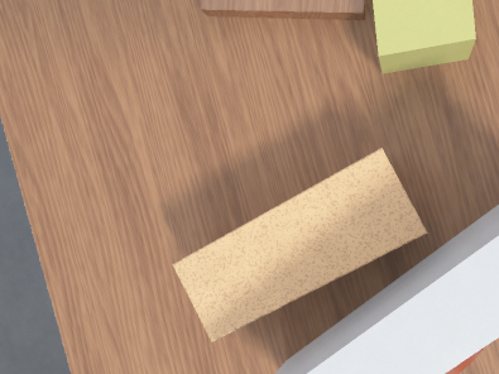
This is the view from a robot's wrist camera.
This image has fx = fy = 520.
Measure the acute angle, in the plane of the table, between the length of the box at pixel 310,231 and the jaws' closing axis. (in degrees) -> 28 deg
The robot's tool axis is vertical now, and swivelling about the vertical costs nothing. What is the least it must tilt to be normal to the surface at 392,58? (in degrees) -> 89 deg
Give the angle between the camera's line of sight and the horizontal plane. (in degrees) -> 72 deg
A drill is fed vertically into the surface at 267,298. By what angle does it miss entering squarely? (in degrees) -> 0 deg
